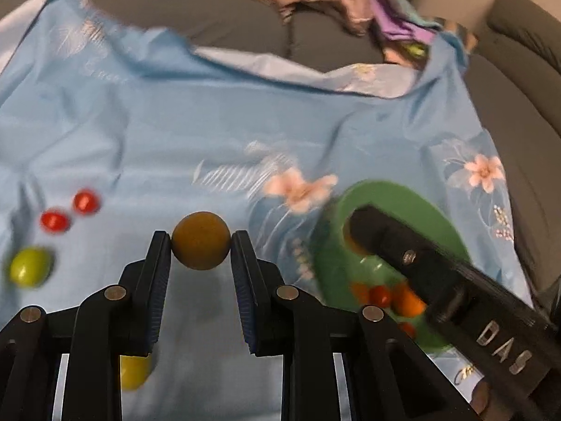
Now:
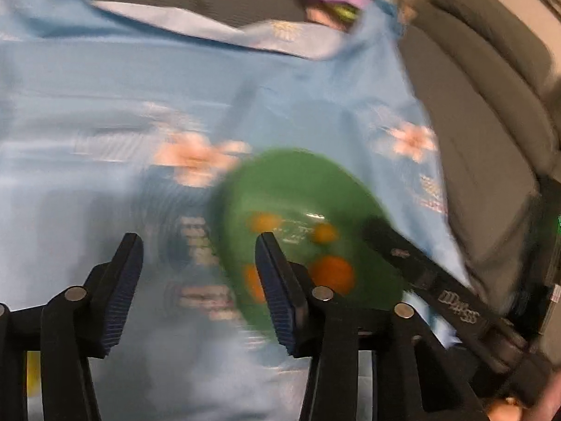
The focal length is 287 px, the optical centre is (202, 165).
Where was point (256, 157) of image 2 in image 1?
[349, 189]
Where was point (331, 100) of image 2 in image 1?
[409, 138]
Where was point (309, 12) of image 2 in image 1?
[385, 53]
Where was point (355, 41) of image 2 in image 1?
[428, 78]
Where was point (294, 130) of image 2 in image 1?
[378, 167]
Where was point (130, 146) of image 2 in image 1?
[241, 178]
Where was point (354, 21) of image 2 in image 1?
[425, 58]
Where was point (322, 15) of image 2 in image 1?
[396, 54]
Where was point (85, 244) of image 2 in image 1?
hidden
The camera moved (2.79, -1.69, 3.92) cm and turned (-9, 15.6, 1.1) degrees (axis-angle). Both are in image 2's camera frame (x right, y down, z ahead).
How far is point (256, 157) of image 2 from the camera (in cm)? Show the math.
In image 1: (349, 189)
Lens distortion: too large to triangulate
Depth by eye ≈ 25.2 cm
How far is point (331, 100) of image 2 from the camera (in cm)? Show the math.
In image 1: (409, 138)
Lens distortion: too large to triangulate
Depth by eye ≈ 60.9 cm
